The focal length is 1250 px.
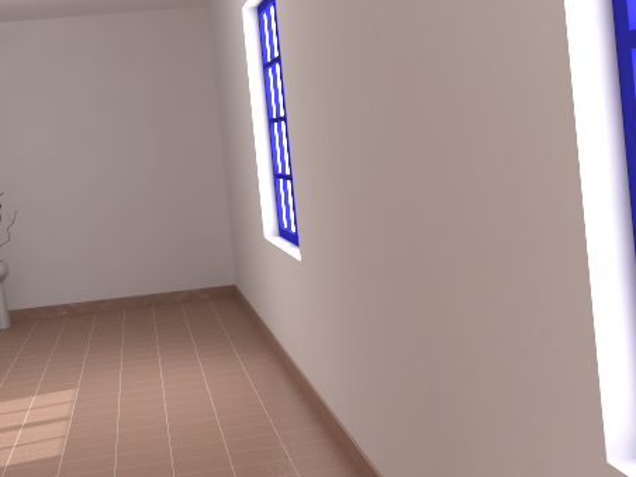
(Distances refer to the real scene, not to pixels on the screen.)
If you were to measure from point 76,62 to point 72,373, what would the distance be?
3.61m

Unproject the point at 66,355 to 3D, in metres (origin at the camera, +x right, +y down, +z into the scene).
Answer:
(-1.69, 0.78, 8.49)

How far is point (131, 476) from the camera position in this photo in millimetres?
5184

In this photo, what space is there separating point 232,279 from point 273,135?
328 cm

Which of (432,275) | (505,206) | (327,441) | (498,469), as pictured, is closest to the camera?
(505,206)

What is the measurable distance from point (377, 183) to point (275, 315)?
3788 mm

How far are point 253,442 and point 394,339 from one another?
178cm

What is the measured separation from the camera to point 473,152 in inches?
109

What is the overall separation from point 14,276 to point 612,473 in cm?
891

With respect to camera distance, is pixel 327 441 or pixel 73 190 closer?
pixel 327 441

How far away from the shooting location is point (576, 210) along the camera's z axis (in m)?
2.17

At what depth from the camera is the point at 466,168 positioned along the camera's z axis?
2.85 m

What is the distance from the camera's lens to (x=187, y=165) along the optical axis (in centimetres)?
1067

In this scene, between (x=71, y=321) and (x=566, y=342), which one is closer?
(x=566, y=342)

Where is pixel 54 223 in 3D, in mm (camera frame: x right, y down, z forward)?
(-2217, -135, 10542)

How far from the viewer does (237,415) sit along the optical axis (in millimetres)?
6108

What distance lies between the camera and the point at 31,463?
18.3 ft

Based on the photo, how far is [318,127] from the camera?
5.04m

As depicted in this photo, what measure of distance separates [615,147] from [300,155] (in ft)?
11.9

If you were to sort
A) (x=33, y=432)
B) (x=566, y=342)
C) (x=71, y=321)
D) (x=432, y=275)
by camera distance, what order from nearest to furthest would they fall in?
(x=566, y=342) < (x=432, y=275) < (x=33, y=432) < (x=71, y=321)

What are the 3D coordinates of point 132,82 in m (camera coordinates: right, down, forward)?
(-1.57, -1.33, 10.55)

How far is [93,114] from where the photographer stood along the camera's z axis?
10522 millimetres

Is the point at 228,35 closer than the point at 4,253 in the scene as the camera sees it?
Yes
